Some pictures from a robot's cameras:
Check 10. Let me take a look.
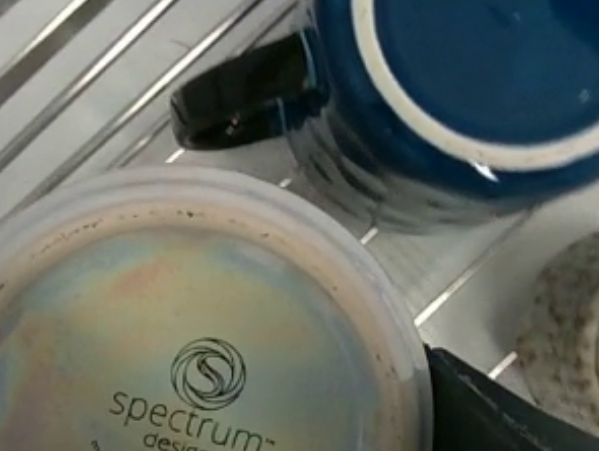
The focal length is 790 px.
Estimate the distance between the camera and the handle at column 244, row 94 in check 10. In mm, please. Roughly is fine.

~195 mm.

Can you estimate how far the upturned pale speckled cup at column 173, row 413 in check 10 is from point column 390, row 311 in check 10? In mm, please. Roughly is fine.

~36 mm.

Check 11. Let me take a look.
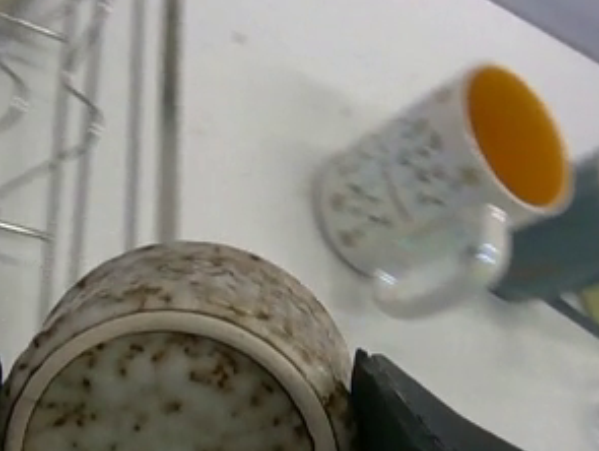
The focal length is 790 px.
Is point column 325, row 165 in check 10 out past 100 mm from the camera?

Yep.

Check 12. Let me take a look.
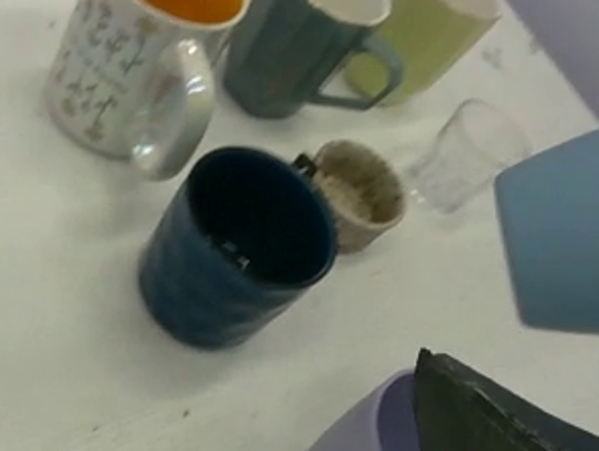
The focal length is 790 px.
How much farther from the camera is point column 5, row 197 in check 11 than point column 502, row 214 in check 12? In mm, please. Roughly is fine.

107 mm.

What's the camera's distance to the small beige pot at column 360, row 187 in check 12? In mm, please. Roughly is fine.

~575 mm.

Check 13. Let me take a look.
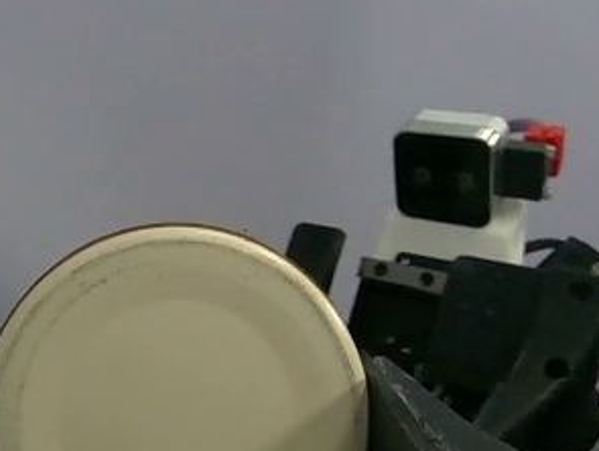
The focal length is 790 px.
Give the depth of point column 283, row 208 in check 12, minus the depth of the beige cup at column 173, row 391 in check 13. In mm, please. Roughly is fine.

333 mm.

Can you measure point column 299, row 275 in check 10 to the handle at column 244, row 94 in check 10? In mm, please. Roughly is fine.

~89 mm.

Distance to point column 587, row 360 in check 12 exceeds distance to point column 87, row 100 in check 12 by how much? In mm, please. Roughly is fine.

~160 mm.

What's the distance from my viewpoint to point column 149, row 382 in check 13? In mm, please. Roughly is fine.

~126 mm.

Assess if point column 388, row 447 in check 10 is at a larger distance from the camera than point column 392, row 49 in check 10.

Nope.

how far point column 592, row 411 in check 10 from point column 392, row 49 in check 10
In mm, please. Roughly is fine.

~114 mm.

